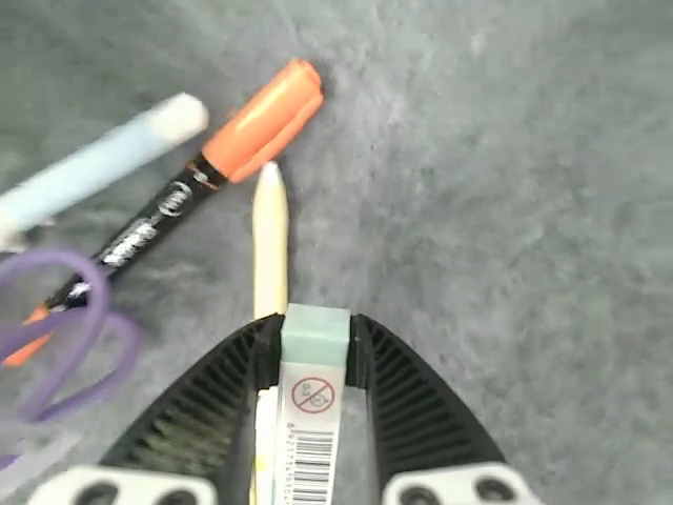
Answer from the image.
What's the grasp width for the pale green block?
Probably around 1.7 centimeters.
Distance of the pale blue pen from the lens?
About 14.3 centimeters from the camera.
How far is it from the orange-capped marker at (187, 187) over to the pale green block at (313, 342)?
About 6.3 centimeters.
